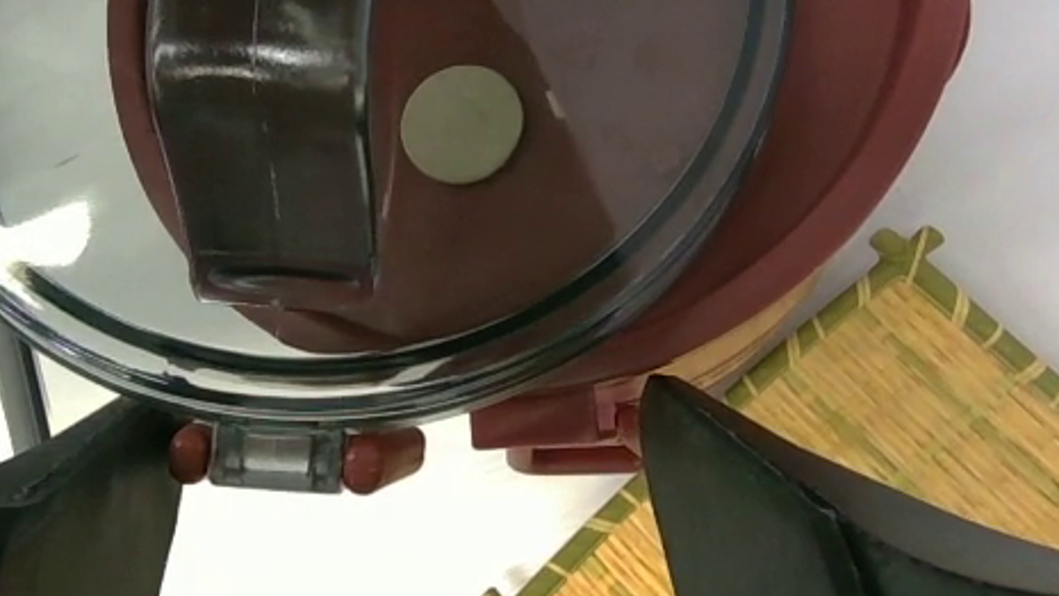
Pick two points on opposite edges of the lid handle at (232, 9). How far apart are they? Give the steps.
Physical size: about 2.2 cm
Edges: (151, 7), (370, 15)
Size in the image = sqrt((370 - 151)^2 + (15 - 7)^2) = 219 px
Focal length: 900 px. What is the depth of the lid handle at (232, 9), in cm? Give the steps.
Depth = focal length * physical size / size in the image = 900 * 2.2 / 219 = 9.0 cm
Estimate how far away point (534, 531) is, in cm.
35.8
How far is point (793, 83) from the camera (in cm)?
14.1
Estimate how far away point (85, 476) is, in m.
0.104
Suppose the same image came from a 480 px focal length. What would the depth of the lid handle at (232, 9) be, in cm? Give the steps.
Depth = focal length * physical size / size in the image = 480 * 2.2 / 219 = 4.8 cm
